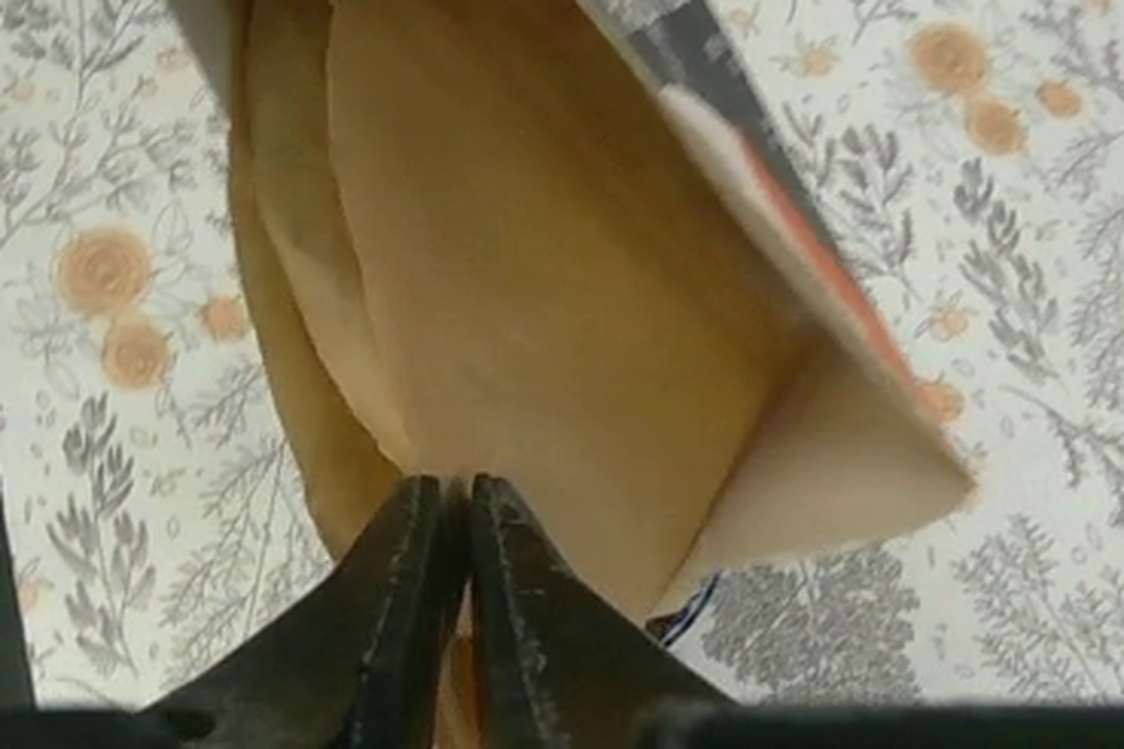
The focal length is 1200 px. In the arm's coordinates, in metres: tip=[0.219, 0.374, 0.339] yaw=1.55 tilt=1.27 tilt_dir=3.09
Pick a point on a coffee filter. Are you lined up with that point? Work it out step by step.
Coffee filter: pixel (513, 278)
Going straight down, the gripper lands at: (394, 742)
Error right in the picture ≈ 0.010 m
Error up in the picture ≈ 0.038 m
Picture right, in the arm's axes = (cos(yaw), sin(yaw)) = (cos(1.55), sin(1.55)) = (0.021, 1.000)
Picture up, in the arm's axes = (-sin(yaw), cos(yaw)) = (-1.000, 0.021)
Move = error right × picture right + error up × picture up = 0.010 × (0.021, 1.000) + 0.038 × (-1.000, 0.021) = (-0.038, 0.011) m
Goal = tip + move = (0.219, 0.374) + (-0.038, 0.011) = (0.181, 0.385) m
Distance to move = √((-0.038)² + 0.011²) = 0.040 m
Lined up (within 0.02 m)? 0.040 ≥ 0.02, so no
